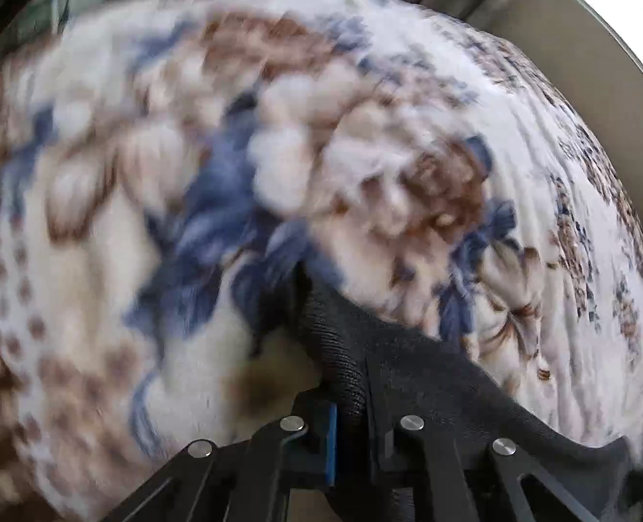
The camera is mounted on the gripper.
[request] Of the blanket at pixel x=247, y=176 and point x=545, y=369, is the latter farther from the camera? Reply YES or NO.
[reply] YES
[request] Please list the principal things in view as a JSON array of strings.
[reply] ["floral fabric", "dark material", "black gripper", "plain greyish surface"]
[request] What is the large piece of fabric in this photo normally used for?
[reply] It is normally used as a covering to keep a person warm, for example on a bed.
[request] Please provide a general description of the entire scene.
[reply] A soft, pale fabric with a floral pattern in blue, brown and cream fills most of the view. At the bottom, a black gripper with silver-coloured fasteners is positioned against a piece of dark material. Part of a plain, greyish surface is visible in the upper right corner.
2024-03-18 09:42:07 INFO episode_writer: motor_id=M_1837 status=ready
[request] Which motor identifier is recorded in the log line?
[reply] The recorded motor identifier is M_1837.
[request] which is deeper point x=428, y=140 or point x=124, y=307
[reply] point x=428, y=140
